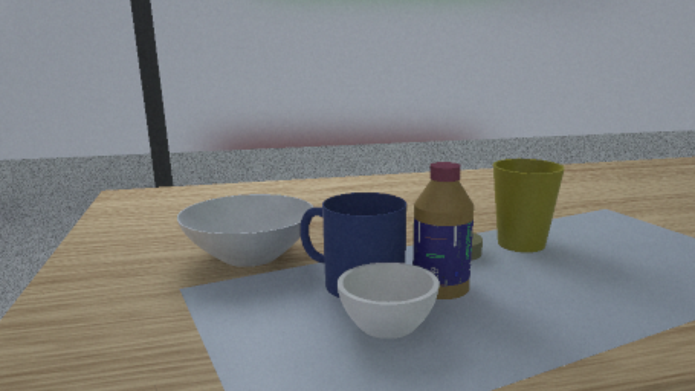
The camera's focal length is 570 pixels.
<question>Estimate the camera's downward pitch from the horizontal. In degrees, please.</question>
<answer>16 degrees.</answer>
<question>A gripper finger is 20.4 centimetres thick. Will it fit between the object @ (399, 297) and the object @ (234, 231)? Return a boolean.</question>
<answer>False</answer>
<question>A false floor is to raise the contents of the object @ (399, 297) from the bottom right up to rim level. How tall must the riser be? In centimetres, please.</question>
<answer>3.8 centimetres.</answer>
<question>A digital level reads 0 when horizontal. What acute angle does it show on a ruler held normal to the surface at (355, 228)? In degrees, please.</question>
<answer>0 degrees.</answer>
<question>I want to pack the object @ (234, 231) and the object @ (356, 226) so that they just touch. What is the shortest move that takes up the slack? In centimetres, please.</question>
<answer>0.7 centimetres.</answer>
